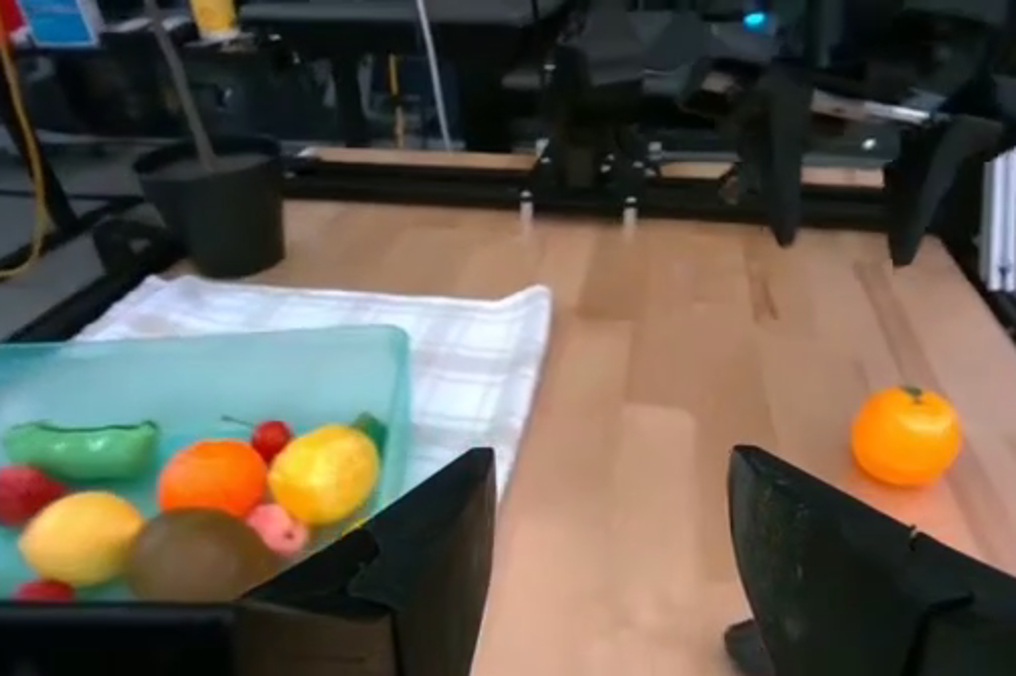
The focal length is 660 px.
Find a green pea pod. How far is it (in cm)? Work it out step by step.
Pixel: (75, 454)
Endpoints: (5, 451), (156, 451)
Size in pixels = 156 - 5 = 151 px
Actual size ~ 8.4 cm
Depth = focal length * actual size / size in pixels = 660 * 8.4 / 151 = 36.7 cm
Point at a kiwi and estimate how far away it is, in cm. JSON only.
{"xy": [201, 559], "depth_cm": 27.6}
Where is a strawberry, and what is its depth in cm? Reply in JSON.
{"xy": [21, 492], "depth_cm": 33.5}
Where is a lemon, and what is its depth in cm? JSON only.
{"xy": [75, 543], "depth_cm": 29.5}
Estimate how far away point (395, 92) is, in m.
2.340
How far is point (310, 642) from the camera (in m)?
0.044
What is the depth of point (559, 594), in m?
0.315
